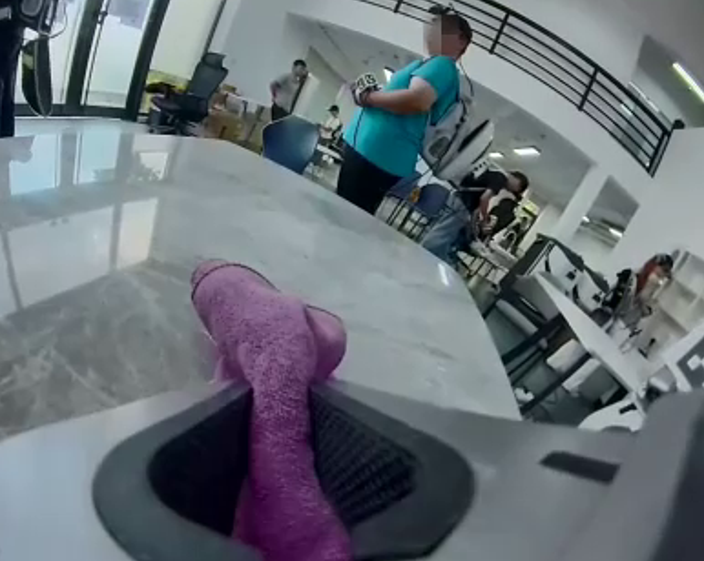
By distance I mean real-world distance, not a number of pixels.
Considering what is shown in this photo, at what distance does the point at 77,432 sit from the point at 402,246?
0.56 m

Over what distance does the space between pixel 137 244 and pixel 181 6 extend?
4.20m

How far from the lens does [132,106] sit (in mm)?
2259

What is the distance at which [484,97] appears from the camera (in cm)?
383.1

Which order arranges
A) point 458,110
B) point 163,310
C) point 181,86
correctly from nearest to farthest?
point 163,310 → point 458,110 → point 181,86

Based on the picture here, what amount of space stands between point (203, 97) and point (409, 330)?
3.29 meters

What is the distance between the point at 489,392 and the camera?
0.30m

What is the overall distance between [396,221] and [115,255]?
4.30m

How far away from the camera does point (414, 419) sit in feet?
0.69

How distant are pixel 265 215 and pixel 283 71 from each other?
17.838 feet

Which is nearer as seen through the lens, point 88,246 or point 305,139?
point 88,246

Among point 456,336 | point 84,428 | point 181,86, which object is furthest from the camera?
point 181,86

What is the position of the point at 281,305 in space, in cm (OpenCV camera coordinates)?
(-2.5, 0.9, 9.8)

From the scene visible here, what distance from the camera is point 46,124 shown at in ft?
4.38

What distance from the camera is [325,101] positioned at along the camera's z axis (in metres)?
5.24

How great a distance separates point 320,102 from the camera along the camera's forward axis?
526.7 cm

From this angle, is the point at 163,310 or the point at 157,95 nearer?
the point at 163,310

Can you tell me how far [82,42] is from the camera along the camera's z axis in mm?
1250

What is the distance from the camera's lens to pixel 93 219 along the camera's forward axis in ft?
0.54

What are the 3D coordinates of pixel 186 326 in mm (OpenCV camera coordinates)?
(-103, 33, 156)

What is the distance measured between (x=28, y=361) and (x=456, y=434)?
0.29 m

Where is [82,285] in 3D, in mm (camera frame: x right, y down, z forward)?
(-168, 8, 123)

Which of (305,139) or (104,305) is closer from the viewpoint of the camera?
(104,305)
